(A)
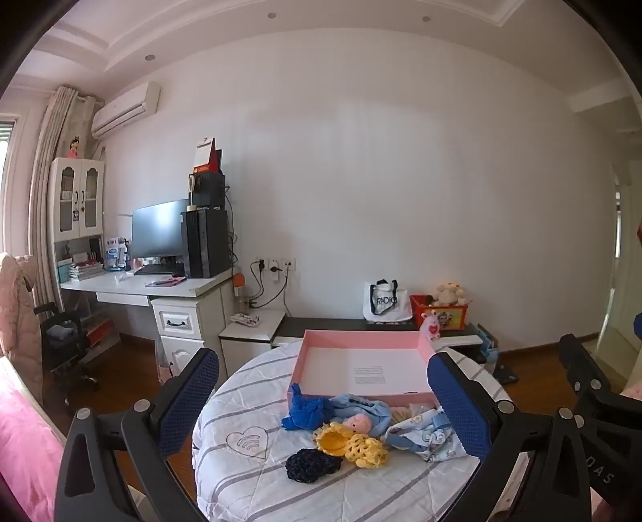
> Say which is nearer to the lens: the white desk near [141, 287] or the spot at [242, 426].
spot at [242, 426]
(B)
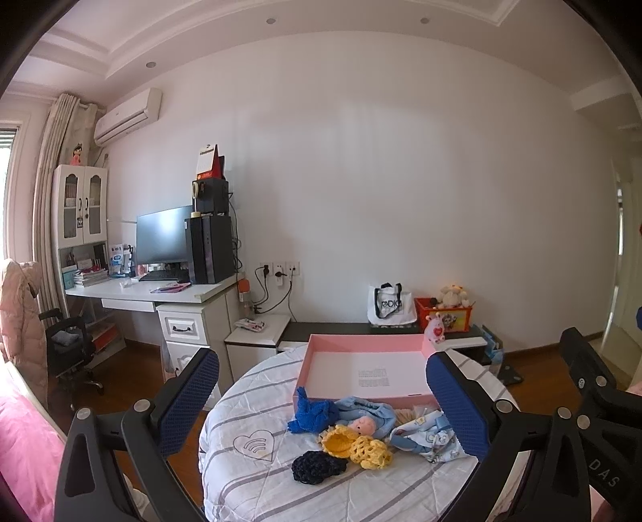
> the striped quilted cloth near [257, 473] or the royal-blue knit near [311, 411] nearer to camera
striped quilted cloth
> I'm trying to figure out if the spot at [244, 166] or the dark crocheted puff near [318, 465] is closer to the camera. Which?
dark crocheted puff near [318, 465]
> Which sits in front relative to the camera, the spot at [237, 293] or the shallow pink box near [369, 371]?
shallow pink box near [369, 371]
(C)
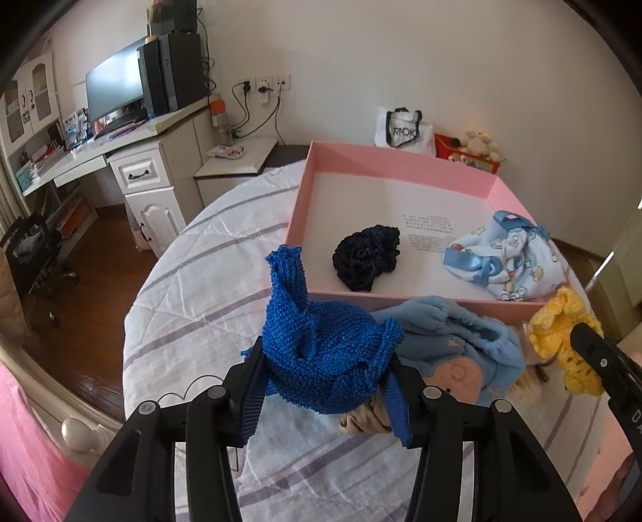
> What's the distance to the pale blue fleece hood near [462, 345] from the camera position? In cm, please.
15
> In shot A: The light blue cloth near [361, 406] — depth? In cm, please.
36
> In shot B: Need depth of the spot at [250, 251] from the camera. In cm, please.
177
